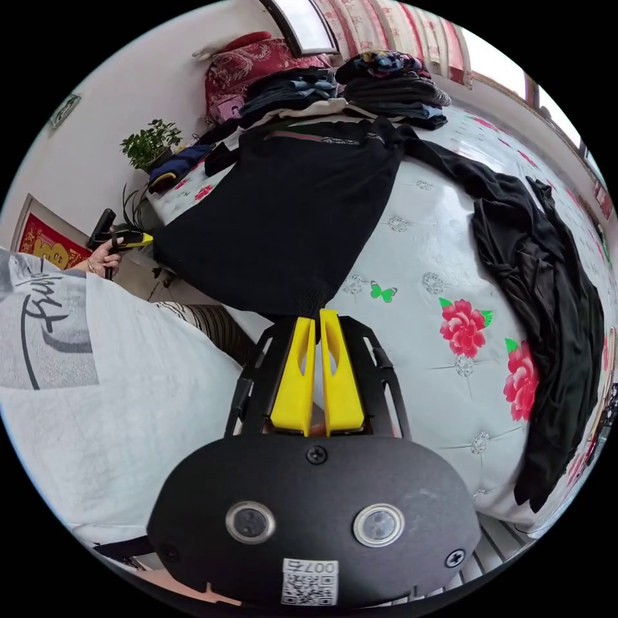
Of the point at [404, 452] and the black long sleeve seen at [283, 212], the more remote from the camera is the black long sleeve seen at [283, 212].
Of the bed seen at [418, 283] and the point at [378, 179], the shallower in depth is the bed seen at [418, 283].
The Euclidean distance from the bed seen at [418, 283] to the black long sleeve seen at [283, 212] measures 0.293 meters.
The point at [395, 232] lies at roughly 0.282 meters from the camera.
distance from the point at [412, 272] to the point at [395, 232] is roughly 0.084 meters
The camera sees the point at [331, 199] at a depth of 0.325 meters.
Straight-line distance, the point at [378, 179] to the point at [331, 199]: 0.128 meters.
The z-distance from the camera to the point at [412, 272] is 0.256 meters.
